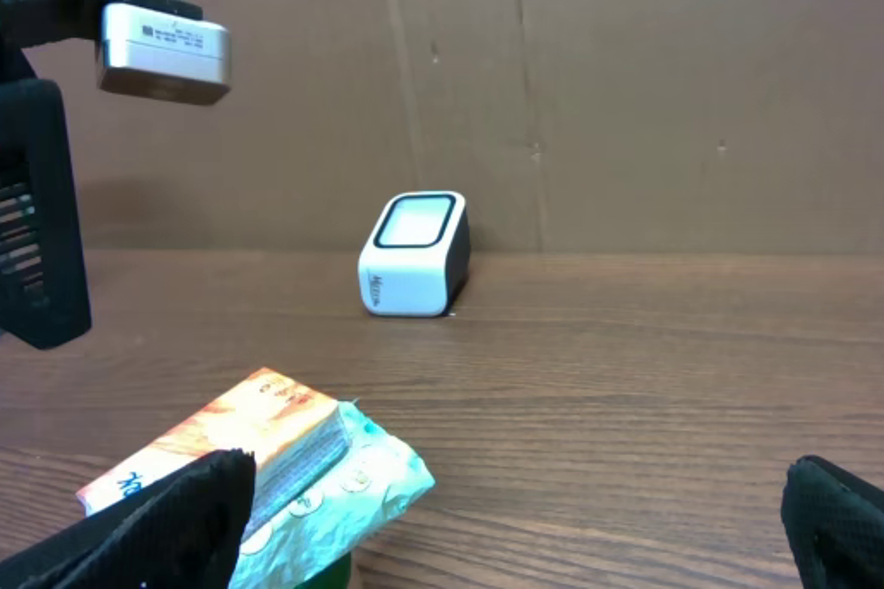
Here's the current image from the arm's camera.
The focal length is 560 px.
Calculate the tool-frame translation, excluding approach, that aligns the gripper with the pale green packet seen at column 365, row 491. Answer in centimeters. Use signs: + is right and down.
(-6.0, 9.4)
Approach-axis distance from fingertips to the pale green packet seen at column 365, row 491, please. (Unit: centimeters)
8.9
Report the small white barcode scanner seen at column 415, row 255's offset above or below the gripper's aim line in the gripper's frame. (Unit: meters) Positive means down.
0.127
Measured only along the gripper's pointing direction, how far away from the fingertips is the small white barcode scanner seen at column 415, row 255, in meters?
0.410
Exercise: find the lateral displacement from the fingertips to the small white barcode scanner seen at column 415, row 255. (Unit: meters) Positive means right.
-0.100
